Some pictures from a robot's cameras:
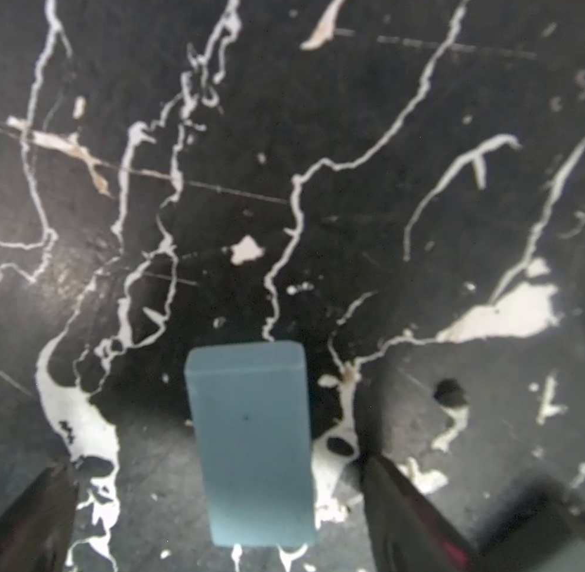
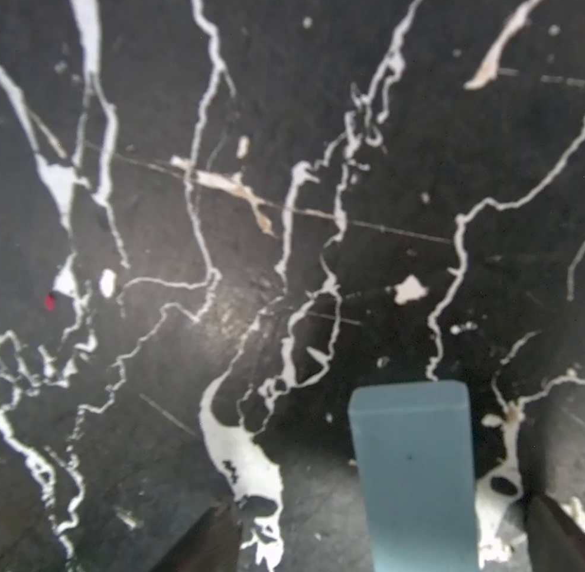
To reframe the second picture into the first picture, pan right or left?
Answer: Right
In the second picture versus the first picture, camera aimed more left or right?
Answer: Left
